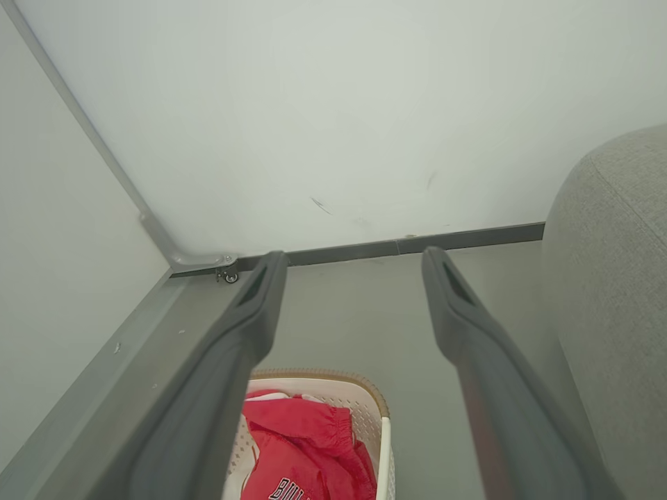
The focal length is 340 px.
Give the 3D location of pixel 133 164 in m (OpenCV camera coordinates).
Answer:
(-0.509, -0.217, 0.902)

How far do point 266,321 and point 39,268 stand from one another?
829 millimetres

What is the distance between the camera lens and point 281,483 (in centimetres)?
40.5

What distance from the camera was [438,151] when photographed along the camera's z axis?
0.711 meters

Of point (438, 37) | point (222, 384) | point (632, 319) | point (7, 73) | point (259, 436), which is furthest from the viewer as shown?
point (7, 73)

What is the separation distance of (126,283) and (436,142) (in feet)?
2.633

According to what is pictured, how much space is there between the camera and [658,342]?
24.0 cm

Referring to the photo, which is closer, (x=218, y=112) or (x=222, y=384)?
(x=222, y=384)

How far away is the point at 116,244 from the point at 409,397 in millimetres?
780

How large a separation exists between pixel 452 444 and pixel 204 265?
30.23 inches

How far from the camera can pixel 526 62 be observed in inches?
23.29

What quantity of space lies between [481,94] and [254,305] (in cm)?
68.1

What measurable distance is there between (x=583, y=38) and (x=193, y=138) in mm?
768

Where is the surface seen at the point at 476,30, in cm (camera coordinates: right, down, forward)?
(23.3, -35.8, 58.2)

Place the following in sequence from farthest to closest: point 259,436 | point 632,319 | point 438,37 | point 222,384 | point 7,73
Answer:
1. point 7,73
2. point 438,37
3. point 259,436
4. point 632,319
5. point 222,384

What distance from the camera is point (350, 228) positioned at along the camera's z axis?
871mm

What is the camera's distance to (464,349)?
0.261 feet

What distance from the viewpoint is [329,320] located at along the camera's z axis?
2.555 feet

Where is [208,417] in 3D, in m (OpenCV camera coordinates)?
(-0.024, 0.032, 0.064)

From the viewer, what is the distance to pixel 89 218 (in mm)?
814

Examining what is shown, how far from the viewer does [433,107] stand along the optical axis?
66.6 centimetres

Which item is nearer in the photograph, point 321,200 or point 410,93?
point 410,93
